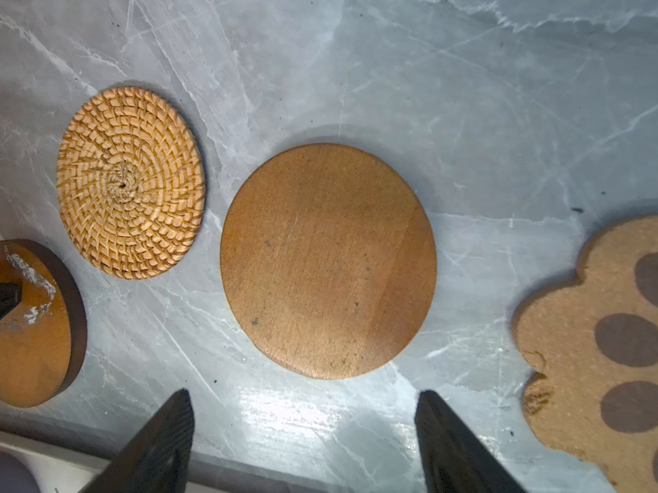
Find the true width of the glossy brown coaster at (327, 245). 108 mm
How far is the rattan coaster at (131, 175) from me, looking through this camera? 187 mm
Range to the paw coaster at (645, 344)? 128 mm
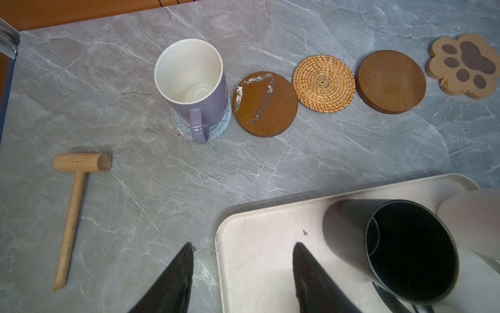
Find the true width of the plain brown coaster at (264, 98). 108 mm
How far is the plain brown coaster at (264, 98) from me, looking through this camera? 294 mm
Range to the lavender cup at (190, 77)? 278 mm
